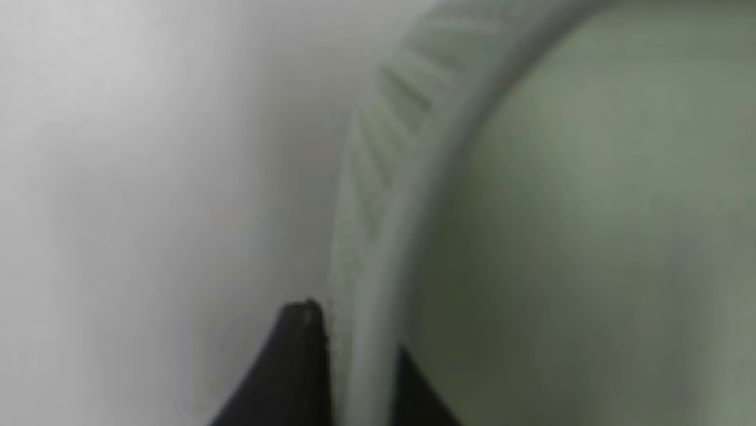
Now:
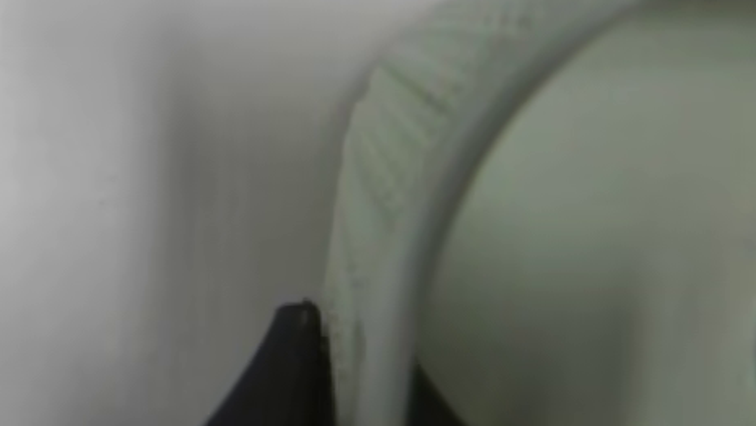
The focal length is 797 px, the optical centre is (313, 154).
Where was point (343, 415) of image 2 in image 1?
on the gripper
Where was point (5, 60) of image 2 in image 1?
out of view
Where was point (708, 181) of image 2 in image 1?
out of view
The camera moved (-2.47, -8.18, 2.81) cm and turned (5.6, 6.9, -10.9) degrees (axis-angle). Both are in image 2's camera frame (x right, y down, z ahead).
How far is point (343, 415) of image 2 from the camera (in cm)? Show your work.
Match in image 1: it moves with the camera, so can't triangulate
Depth by eye ~ 10.3 cm
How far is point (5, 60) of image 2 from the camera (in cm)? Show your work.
Match in image 1: out of view, so can't triangulate
Depth by eye ~ 15.6 cm
